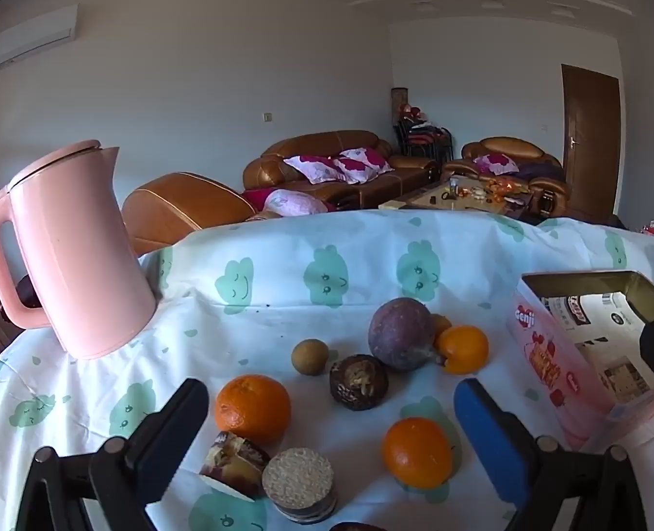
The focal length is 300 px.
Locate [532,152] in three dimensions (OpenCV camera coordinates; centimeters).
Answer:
(256.3, -151.3, 288.7)

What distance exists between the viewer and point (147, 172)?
1.876m

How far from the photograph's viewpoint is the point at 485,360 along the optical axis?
0.581ft

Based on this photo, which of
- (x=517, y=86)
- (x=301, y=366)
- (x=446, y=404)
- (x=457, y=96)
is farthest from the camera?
(x=457, y=96)

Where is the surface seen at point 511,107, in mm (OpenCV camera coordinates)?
(2493, -2251, 3081)

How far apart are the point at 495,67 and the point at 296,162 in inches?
128.31

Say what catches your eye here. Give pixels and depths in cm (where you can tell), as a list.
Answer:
- pink kettle [72,251]
- small brown longan [309,357]: 19.9 cm
- purple passion fruit [400,333]: 17.9 cm

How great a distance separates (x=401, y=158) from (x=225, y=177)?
6.866 feet

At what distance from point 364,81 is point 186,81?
8.123 feet

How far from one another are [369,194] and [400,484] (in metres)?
2.323

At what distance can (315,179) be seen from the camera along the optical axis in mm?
2259

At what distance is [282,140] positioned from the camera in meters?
2.766

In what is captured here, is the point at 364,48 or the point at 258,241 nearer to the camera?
the point at 258,241

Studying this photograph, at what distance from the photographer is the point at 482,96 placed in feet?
10.735

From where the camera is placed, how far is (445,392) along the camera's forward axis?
0.569ft

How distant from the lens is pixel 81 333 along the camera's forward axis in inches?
8.92

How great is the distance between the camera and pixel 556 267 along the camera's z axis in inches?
9.88

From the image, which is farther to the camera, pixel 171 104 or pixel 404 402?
pixel 171 104
